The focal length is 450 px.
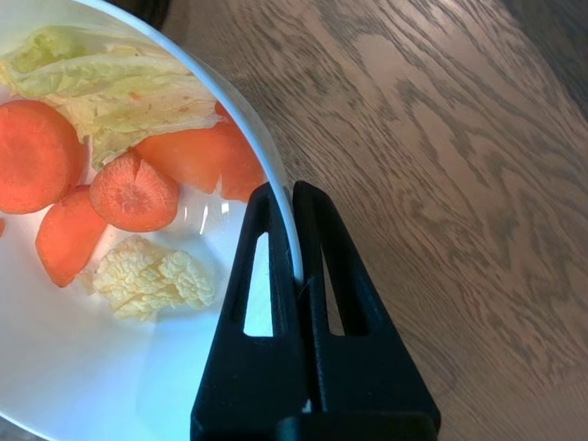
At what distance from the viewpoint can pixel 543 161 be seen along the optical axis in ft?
1.73

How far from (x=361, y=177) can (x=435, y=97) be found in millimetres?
119

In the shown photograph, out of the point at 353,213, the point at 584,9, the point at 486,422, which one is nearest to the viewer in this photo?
the point at 584,9

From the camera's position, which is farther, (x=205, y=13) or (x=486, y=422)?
(x=486, y=422)

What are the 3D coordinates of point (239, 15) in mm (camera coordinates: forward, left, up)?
(482, 59, 221)

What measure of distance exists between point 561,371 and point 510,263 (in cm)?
19.4

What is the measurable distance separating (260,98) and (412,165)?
0.629 feet

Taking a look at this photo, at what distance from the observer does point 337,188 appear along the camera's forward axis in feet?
1.84

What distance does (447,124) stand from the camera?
20.37 inches

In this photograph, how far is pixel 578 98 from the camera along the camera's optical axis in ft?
1.62

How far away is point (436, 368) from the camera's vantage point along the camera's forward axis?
2.207 ft

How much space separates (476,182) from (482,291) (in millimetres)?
154

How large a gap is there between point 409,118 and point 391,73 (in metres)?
0.05

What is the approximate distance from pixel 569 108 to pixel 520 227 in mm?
143

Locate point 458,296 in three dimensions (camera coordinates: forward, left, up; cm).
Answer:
(61.6, -21.3, -10.0)

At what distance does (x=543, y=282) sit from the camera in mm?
596

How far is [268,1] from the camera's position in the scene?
475mm

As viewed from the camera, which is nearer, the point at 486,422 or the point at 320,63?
the point at 320,63

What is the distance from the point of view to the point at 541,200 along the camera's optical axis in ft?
1.80

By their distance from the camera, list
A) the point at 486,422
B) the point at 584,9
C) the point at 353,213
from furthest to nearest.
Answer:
the point at 486,422, the point at 353,213, the point at 584,9

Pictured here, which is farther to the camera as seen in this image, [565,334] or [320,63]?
[565,334]

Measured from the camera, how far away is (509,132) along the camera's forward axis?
51.6cm

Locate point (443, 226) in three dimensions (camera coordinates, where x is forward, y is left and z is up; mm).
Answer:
(572, -180, -8)
